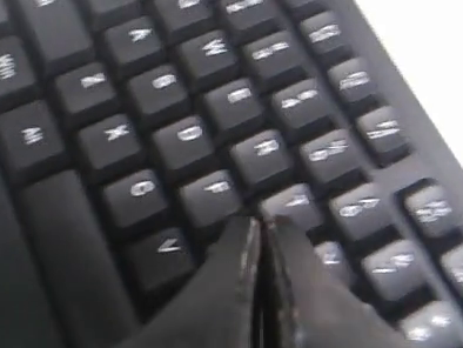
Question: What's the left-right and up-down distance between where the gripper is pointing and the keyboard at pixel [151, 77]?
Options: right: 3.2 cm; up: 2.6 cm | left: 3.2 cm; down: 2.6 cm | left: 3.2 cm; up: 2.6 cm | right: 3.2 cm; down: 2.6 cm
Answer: left: 3.2 cm; up: 2.6 cm

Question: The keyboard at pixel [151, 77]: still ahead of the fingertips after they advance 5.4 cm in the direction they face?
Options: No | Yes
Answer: Yes

